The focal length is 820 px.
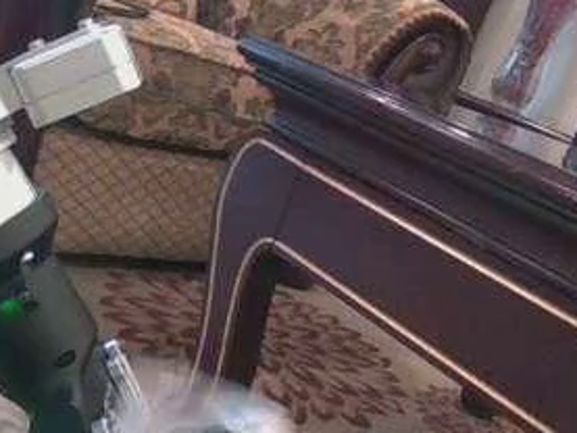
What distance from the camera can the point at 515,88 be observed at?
2928 mm

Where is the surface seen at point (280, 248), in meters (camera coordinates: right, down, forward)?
(-0.011, 0.037, 0.925)

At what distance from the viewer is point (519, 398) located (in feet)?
2.303

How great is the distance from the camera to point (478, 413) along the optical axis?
1518 mm

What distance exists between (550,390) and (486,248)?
0.443ft

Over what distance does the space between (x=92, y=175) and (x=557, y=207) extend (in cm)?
89.3

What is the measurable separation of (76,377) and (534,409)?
480 mm

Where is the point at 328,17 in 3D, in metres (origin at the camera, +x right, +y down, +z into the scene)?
(0.079, -0.415, 1.744)

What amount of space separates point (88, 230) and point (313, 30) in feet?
2.184

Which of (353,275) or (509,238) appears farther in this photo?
(353,275)

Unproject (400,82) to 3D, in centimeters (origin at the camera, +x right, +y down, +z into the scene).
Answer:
(22.8, -27.6, 171.8)

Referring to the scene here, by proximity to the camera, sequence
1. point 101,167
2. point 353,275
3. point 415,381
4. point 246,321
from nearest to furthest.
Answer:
point 353,275
point 246,321
point 101,167
point 415,381

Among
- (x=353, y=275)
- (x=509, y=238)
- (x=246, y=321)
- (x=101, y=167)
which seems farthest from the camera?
(x=101, y=167)

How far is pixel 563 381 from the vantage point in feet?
2.211

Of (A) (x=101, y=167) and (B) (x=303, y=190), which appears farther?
(A) (x=101, y=167)

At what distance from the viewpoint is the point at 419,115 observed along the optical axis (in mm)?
768

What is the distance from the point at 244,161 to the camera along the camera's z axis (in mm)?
979

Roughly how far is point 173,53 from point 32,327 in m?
1.048

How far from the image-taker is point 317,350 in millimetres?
1530

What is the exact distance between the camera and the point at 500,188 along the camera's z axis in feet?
2.332

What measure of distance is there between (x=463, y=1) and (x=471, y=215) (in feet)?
8.397

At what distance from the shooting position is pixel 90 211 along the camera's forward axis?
140.0 cm

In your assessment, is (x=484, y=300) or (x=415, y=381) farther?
(x=415, y=381)
